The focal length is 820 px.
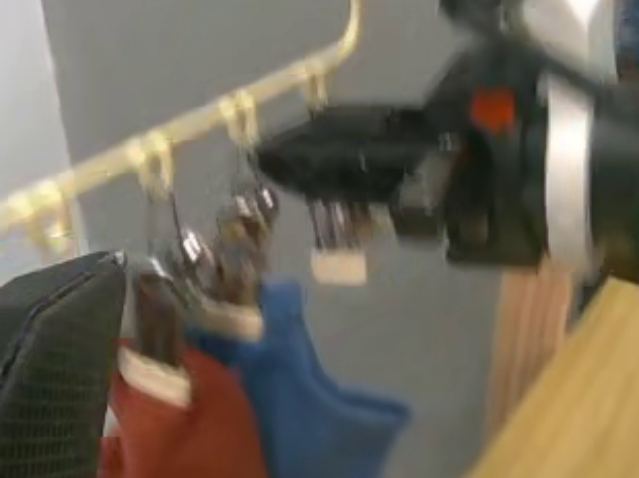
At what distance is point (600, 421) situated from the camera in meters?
0.47

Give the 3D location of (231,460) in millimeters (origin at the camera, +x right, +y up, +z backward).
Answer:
(-25, -62, -231)

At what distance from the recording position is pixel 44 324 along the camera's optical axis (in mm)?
77

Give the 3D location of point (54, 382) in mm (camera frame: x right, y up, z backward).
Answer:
(-26, -14, -79)

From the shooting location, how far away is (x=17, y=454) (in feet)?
0.23

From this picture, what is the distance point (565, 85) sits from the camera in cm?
18.9

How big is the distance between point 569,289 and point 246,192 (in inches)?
13.07

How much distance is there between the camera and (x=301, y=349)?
230mm

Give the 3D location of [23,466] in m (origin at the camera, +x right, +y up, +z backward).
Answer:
(-0.026, -0.020, -0.071)

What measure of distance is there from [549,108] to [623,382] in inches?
13.69

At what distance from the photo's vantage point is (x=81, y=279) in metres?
0.09

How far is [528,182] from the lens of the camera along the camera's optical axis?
20.0 cm

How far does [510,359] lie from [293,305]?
336mm

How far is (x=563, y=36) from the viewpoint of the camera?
0.600 feet

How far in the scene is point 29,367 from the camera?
73mm
